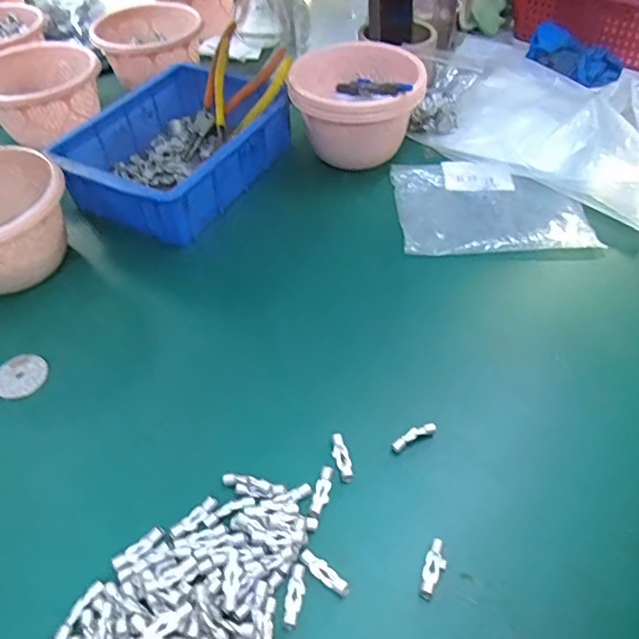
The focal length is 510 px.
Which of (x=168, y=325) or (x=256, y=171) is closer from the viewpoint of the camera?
(x=168, y=325)

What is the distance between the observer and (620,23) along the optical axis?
0.750 meters

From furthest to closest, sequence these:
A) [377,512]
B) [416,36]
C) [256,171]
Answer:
[416,36], [256,171], [377,512]

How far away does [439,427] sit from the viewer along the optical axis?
15.50 inches

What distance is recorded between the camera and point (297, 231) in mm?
568

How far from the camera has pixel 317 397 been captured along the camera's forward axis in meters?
0.417

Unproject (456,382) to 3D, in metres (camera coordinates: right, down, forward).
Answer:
(0.113, 0.052, 0.425)

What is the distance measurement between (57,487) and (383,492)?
0.790 ft

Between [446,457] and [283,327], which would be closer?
[446,457]

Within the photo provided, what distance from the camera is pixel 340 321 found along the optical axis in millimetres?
475

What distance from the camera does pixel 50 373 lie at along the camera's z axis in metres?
0.438

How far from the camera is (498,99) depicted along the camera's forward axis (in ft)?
2.227

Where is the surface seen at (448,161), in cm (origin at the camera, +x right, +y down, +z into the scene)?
(15.8, -19.4, 62.9)

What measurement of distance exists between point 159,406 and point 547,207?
0.452 meters

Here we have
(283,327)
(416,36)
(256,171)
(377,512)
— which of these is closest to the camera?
(377,512)

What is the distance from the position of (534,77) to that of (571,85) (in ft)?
0.163

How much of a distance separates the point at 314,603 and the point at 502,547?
128mm

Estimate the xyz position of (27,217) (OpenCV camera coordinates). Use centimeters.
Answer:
(-26.0, -9.1, 45.7)

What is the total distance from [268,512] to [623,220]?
47.6cm

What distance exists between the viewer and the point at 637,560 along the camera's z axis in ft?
1.088

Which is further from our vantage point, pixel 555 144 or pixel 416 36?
pixel 416 36

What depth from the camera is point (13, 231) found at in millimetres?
448

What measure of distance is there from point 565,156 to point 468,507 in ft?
1.427
